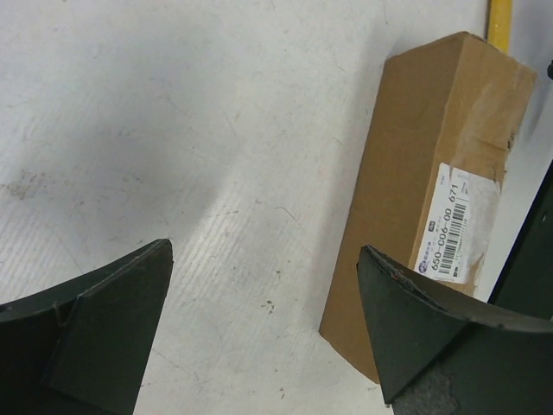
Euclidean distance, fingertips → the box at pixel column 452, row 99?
6.2 in
